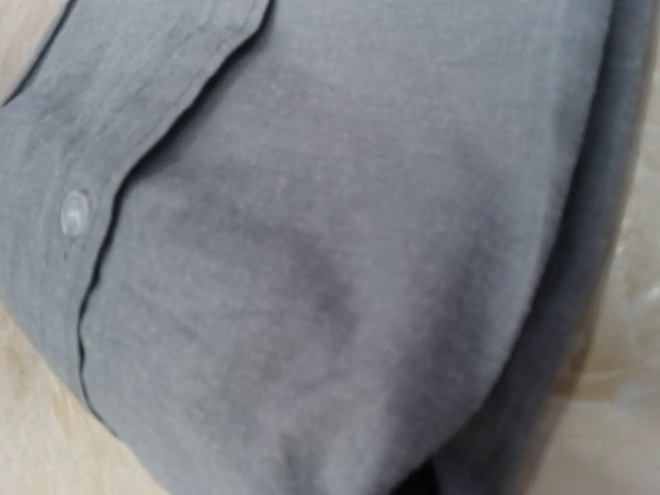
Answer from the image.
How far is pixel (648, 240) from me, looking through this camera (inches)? Approximately 4 in.
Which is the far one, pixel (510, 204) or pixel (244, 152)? I think pixel (244, 152).
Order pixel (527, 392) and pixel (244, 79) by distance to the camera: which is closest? Pixel (527, 392) is nearer the lens.
